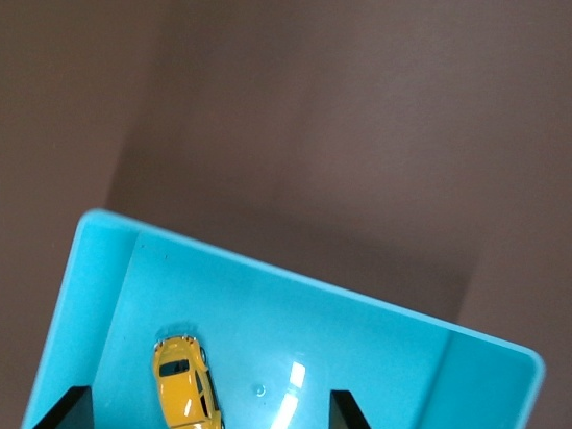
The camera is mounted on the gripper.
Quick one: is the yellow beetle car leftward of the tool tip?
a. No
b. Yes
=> b
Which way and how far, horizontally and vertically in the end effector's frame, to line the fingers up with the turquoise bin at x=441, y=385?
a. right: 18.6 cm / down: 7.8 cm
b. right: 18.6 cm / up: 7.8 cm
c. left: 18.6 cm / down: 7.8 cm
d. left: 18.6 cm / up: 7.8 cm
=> a
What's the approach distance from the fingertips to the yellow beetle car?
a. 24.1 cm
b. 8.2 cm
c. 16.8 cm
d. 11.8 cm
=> c
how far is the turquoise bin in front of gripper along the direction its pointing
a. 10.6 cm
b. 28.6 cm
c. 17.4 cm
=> c
